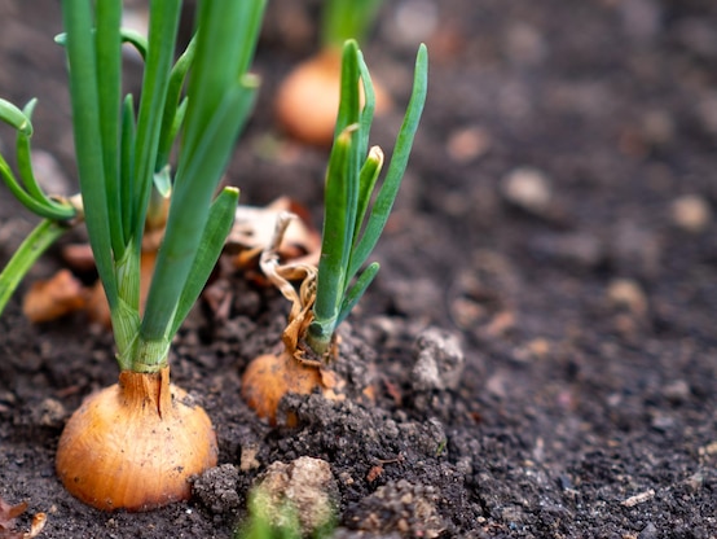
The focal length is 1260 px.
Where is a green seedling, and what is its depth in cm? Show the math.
Position in the image: (338, 240)
Edge pixels: (276, 421), (421, 45)
Size in pixels = sqrt((421 - 276)**2 + (421 - 45)**2) = 403 px
True size ~ 12.8 cm
Depth = focal length * true size / size in pixels = 1260 * 12.8 / 403 = 40.0 cm
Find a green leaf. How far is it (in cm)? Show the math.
Position in the image: (190, 211)
Edge pixels: (146, 338), (234, 87)
Size in pixels = sqrt((234 - 146)**2 + (338 - 87)**2) = 266 px
True size ~ 7.5 cm
Depth = focal length * true size / size in pixels = 1260 * 7.5 / 266 = 35.5 cm
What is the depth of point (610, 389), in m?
0.511
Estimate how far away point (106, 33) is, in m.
0.359
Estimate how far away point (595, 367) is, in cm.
53.0
